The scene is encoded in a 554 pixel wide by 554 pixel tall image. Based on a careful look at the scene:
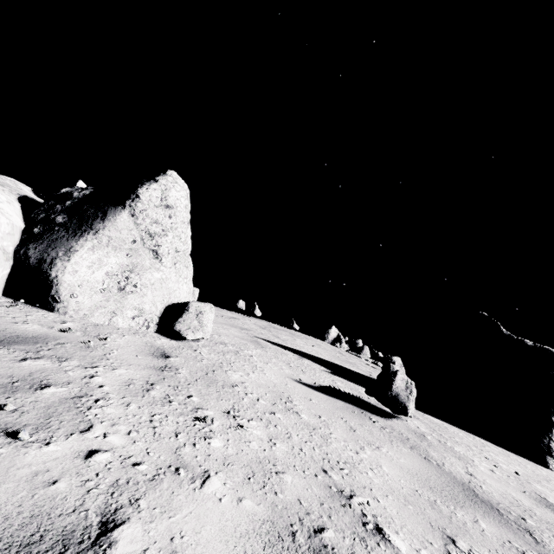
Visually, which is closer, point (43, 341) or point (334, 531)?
point (334, 531)

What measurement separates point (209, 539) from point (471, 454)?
13.1 feet

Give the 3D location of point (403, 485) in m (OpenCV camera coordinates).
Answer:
(0.95, 1.55, 2.06)

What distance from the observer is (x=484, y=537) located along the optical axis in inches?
67.7

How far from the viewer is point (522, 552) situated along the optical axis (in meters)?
1.70

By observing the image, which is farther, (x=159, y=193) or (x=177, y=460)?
(x=159, y=193)

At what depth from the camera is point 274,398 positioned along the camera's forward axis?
2939 millimetres

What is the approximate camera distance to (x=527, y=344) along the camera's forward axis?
5.79 metres

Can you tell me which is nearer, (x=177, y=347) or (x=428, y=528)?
(x=428, y=528)

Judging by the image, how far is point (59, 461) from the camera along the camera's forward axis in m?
1.19

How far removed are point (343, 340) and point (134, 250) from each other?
3176 centimetres

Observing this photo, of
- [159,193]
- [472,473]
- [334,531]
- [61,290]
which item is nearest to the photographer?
[334,531]

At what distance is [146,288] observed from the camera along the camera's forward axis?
3.84 metres

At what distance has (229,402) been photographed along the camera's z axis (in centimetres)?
241

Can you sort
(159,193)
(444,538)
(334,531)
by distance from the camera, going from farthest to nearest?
1. (159,193)
2. (444,538)
3. (334,531)

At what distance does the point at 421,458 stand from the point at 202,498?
99.0 inches

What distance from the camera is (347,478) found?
1.88 m

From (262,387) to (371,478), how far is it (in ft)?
4.77

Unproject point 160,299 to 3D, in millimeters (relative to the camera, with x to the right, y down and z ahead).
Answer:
(-1685, 319, 4008)

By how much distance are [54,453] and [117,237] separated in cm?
293

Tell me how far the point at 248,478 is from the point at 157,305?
3000mm

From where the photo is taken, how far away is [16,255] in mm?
3354

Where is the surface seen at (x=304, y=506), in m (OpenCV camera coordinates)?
(0.14, 1.18, 1.42)
